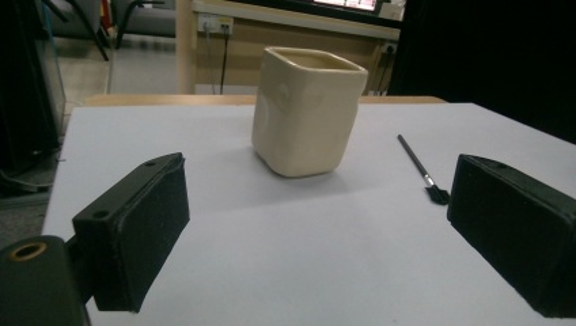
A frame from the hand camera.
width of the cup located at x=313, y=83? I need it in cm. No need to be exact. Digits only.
10
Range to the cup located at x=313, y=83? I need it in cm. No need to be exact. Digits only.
23
